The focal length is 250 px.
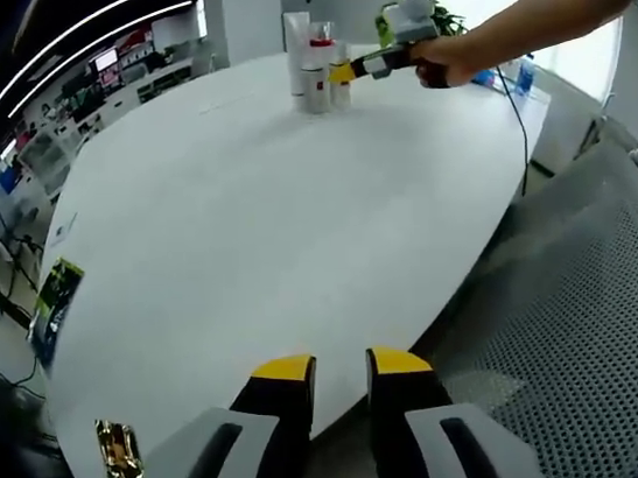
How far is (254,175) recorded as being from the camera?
284 millimetres

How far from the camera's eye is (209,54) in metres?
1.357

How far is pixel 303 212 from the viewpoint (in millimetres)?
239

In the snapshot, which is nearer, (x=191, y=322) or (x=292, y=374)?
(x=292, y=374)

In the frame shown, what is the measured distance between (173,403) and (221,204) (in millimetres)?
202

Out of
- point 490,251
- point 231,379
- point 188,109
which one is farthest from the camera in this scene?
point 188,109

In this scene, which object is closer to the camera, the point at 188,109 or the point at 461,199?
the point at 461,199

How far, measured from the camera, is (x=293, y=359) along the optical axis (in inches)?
3.86

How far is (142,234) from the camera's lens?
0.237 metres

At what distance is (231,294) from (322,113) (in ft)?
1.114

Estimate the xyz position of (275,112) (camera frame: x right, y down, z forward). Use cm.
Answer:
(-8.4, -23.3, 41.1)

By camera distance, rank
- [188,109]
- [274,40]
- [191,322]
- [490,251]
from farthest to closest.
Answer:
1. [274,40]
2. [188,109]
3. [490,251]
4. [191,322]

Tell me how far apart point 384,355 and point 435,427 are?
0.154ft

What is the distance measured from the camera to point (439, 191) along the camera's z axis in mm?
249

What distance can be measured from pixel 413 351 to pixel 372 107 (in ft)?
1.348

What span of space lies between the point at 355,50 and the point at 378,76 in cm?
93.0

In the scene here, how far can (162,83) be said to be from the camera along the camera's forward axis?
7.415 feet

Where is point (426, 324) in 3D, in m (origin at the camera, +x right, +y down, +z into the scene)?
(0.077, 0.063, 0.160)

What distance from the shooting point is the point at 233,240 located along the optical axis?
222mm

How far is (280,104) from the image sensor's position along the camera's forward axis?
0.439m

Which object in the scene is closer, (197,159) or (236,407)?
(236,407)

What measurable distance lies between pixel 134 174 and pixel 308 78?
0.336 m

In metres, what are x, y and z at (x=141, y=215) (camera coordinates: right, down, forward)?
(-0.231, -0.030, 0.259)
